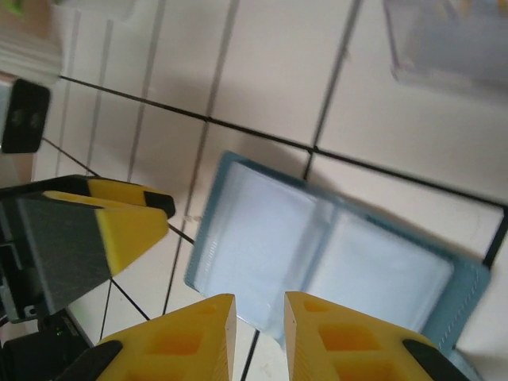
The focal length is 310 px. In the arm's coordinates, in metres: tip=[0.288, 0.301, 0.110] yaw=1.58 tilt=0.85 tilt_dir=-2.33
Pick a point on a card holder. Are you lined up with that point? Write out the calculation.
Card holder: at (278, 234)
Spot straight below the gripper: (365, 270)
Offset right in the picture ≈ -0.047 m
Offset up in the picture ≈ 0.017 m
Picture right, in the arm's axes = (cos(yaw), sin(yaw)) = (cos(1.58), sin(1.58)) = (-0.009, 1.000)
Picture up, in the arm's axes = (-sin(yaw), cos(yaw)) = (-1.000, -0.009)
Move = offset right × picture right + offset up × picture up = -0.047 × (-0.009, 1.000) + 0.017 × (-1.000, -0.009) = (-0.017, -0.047) m
Target = tip + move = (0.288, 0.301) + (-0.017, -0.047) = (0.271, 0.254) m
Distance to move = √((-0.017)² + (-0.047)²) = 0.050 m
Lined up (within 0.02 m)? 0.050 ≥ 0.02, so no
